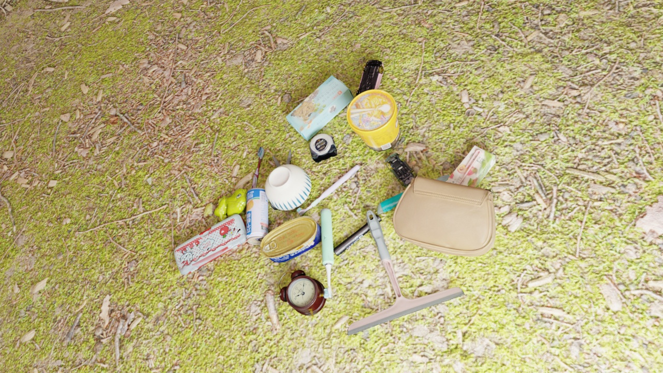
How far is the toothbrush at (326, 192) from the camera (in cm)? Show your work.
Opposite edges: (298, 213), (360, 167)
Actual span across the line of sight ≈ 19.0 cm
Span in pixels = √((360 − 298)² + (213 − 167)²) = 77 px
Focal length ≈ 480 px
Distance from the camera = focal length × actual span / span in pixels = 480 × 19.0 / 77 = 118.4 cm
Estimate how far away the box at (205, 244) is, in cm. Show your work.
Opposite edges: (176, 263), (245, 225)
Actual span across the line of sight ≈ 19.7 cm
Span in pixels = √((245 − 176)² + (263 − 225)²) = 79 px
Distance from the camera = focal length × actual span / span in pixels = 480 × 19.7 / 79 = 119.7 cm
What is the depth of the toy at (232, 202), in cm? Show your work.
Opposite edges: (214, 213), (246, 197)
Actual span across the line of sight ≈ 9.4 cm
Span in pixels = √((246 − 214)² + (213 − 197)²) = 36 px
Distance from the camera = focal length × actual span / span in pixels = 480 × 9.4 / 36 = 125.3 cm
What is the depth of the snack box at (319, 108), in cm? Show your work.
Opposite edges: (295, 129), (345, 84)
Actual span across the line of sight ≈ 17.8 cm
Span in pixels = √((345 − 295)² + (129 − 84)²) = 67 px
Distance from the camera = focal length × actual span / span in pixels = 480 × 17.8 / 67 = 127.5 cm
